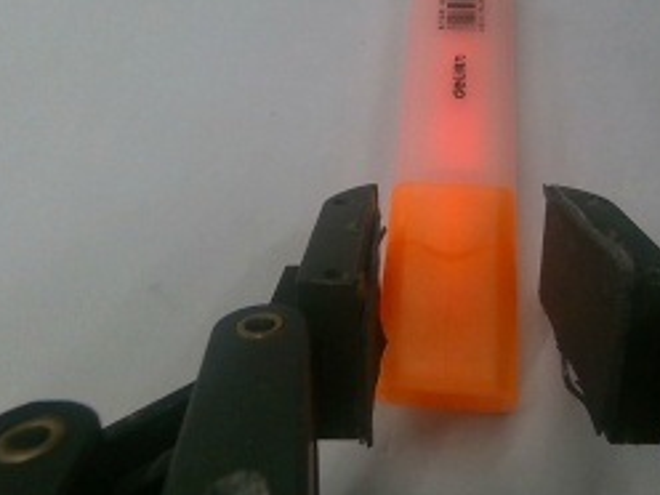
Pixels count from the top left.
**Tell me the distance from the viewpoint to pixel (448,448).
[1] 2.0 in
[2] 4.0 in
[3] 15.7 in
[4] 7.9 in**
[2] 4.0 in

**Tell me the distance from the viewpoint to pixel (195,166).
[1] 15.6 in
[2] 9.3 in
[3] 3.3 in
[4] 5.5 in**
[4] 5.5 in

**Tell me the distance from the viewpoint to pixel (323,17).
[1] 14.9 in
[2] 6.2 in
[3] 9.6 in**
[2] 6.2 in

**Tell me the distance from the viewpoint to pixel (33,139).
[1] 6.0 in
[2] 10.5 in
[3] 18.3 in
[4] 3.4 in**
[1] 6.0 in

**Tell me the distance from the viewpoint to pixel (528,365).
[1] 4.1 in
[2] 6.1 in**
[1] 4.1 in

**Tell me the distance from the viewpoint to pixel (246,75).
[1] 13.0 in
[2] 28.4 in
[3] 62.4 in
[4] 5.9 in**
[4] 5.9 in

